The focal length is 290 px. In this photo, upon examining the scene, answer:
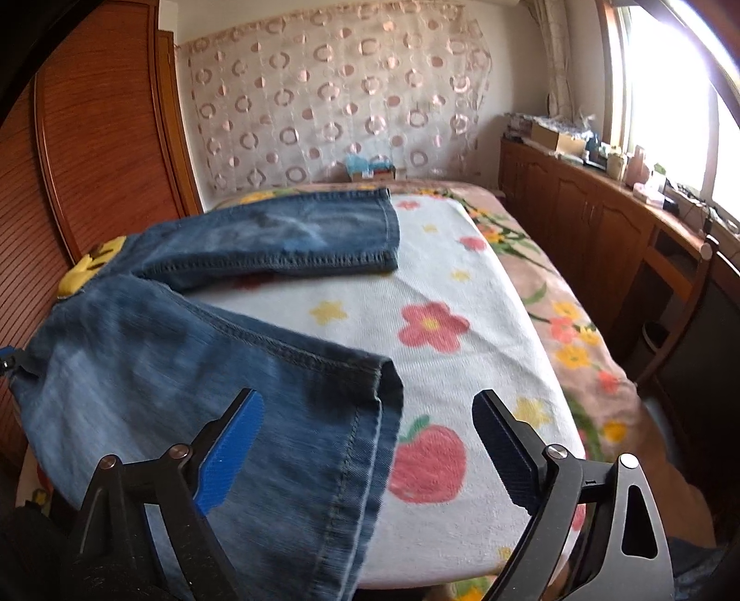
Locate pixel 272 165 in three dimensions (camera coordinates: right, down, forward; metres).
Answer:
(-0.462, -0.652, 1.226)

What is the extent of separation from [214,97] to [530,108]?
7.004ft

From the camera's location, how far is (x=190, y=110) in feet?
4.561

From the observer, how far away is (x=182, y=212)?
1.115m

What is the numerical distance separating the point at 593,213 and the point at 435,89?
47.22 inches

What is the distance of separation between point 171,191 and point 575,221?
1.927 metres

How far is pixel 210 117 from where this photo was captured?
1459 millimetres

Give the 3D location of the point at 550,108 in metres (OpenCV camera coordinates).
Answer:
(1.088, -1.189, 1.204)

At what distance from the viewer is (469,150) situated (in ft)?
5.538

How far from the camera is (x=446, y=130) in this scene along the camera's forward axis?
1618 millimetres

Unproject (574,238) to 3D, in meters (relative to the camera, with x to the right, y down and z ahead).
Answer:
(1.036, -0.334, 1.176)

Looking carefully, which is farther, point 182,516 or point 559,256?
point 559,256

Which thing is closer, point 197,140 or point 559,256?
point 559,256

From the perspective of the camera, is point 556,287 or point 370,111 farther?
point 370,111

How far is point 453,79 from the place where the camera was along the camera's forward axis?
54.49 inches

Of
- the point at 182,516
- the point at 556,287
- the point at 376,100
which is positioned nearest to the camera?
the point at 182,516

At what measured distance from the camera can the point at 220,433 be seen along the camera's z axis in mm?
74

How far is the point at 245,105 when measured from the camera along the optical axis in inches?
56.80

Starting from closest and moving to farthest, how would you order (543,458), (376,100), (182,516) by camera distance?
(182,516) < (543,458) < (376,100)

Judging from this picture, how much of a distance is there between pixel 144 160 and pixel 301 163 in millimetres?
730

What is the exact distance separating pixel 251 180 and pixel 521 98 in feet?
5.858

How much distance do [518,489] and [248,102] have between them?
210.8cm

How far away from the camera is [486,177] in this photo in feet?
5.420
